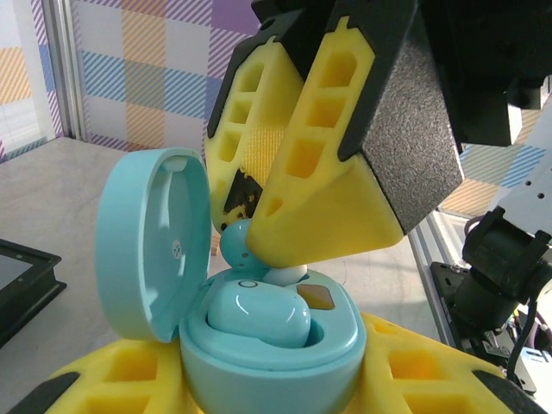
Q1. Find the distance between point (240, 334) and the camera. Reply in plain English.
A1. That's 62mm.

Q2. Point (351, 191) or point (188, 79): which one is farther away from the camera? Reply in plain English.
A2. The more distant is point (188, 79).

Q3. how far away is point (193, 167) from the camera in this shot
Reply in plain English.
A3. It's about 88mm away.

Q4. Is the separation between point (272, 305) and the camera under 40mm? Reply YES or NO.
A4. NO

Q5. Looking at this photo, what's the depth of point (193, 278)? Reply in plain English.
A5. Close to 91mm.

Q6. Compute the depth of point (188, 309) in camera coordinates. Reply in plain English.
A6. That's 76mm.

Q7. If I drew a straight line from point (272, 305) to point (351, 191), how long would it be? Reply in plain English.
A7. It's about 32mm.

